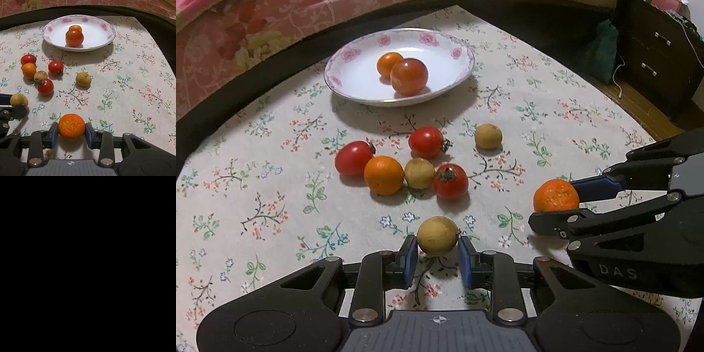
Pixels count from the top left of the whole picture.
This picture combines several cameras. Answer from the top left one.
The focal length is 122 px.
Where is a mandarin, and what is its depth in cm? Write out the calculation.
Position in the image: (71, 127)
Edge pixels: (71, 113), (71, 141)
Apparent size = 141 - 113 = 28 px
True size ≈ 3.1 cm
Distance from the camera = focal length · true size / apparent size = 122 · 3.1 / 28 = 13.5 cm
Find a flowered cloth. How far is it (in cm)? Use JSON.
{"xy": [142, 90], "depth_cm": 20.6}
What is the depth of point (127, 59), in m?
0.249
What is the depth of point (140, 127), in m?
0.172
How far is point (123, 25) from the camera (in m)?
0.324
